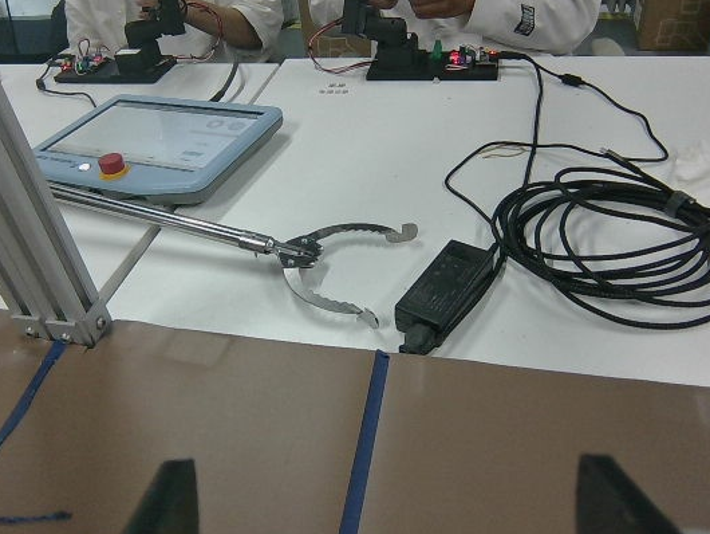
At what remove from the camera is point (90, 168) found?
75.5 centimetres

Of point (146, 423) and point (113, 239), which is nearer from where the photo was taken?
point (146, 423)

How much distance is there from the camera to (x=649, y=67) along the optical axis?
898mm

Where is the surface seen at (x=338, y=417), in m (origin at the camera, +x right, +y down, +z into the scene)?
(-0.011, 0.096, 0.399)

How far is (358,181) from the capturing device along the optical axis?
2.440 feet

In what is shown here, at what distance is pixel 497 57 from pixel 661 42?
2.093 metres

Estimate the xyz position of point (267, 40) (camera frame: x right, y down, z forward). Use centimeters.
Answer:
(-18.9, -48.6, 132.1)

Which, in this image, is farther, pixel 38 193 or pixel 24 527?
pixel 38 193

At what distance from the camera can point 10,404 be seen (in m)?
0.428

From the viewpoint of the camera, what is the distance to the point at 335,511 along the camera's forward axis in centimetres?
35.2

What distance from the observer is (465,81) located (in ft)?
3.026

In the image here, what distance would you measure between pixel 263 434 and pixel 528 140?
0.540 meters

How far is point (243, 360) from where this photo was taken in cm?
44.1

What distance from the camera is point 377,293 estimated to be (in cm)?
59.4

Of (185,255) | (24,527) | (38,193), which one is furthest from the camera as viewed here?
(185,255)

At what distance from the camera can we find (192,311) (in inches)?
23.46

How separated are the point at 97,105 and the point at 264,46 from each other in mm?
466

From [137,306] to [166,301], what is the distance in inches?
1.16

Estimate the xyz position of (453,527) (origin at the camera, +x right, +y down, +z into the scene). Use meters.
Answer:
(0.053, 0.140, 0.340)

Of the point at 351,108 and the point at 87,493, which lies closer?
the point at 87,493

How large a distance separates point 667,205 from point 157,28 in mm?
806

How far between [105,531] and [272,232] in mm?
380

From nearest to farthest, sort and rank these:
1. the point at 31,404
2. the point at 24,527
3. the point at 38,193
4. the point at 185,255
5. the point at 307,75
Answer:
the point at 24,527 < the point at 38,193 < the point at 31,404 < the point at 185,255 < the point at 307,75
